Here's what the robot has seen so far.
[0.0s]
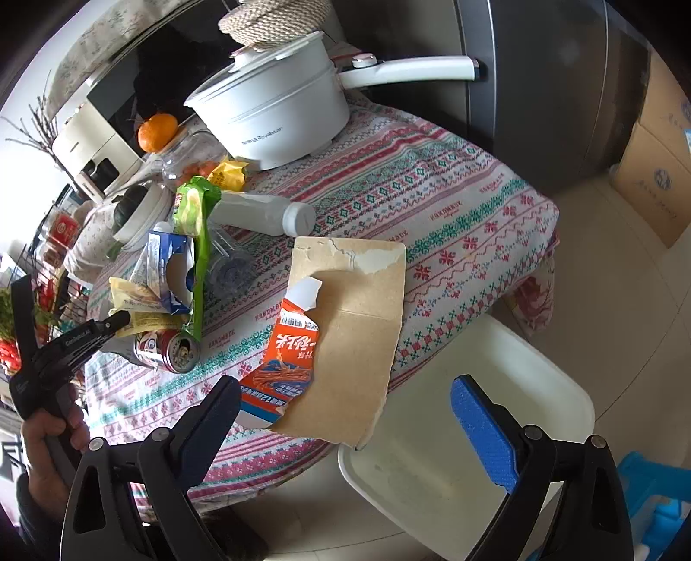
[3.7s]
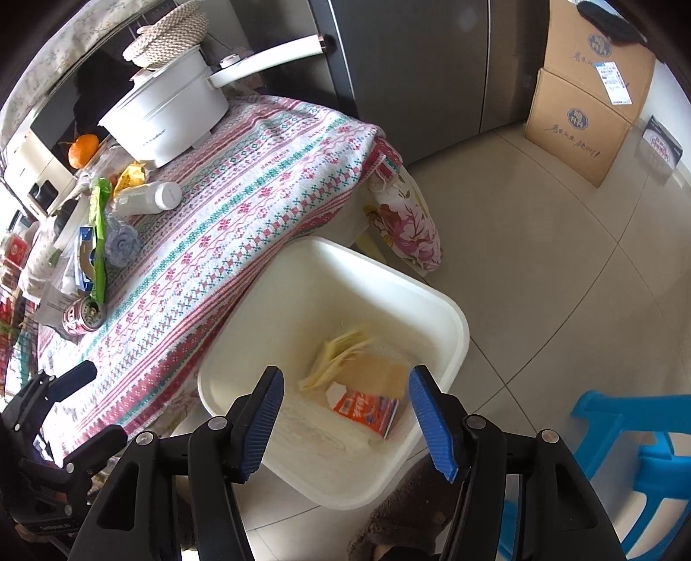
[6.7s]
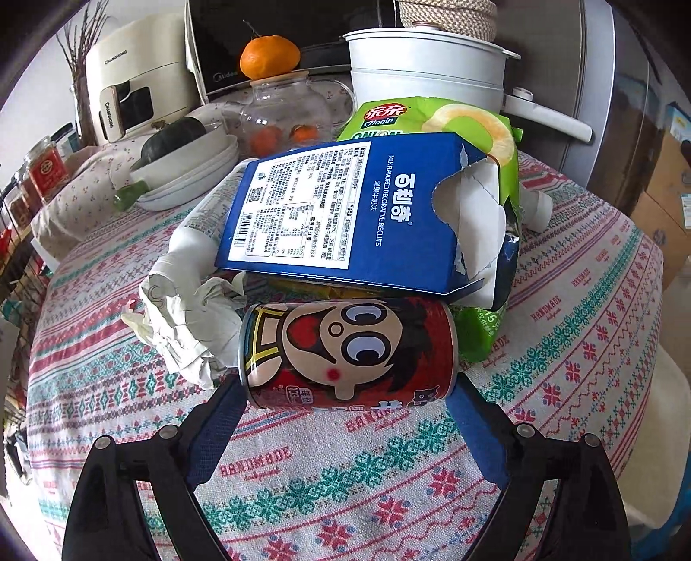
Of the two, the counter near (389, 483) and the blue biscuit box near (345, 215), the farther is the blue biscuit box.
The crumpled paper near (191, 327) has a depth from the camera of 0.113 m.
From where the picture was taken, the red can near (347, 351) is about 0.095 m away.
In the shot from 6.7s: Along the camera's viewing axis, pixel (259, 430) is 0.122 m out.
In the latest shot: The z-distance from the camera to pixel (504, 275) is 0.112 m.
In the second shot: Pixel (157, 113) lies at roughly 0.259 m from the camera.
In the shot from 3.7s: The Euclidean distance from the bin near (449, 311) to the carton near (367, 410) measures 0.247 m.
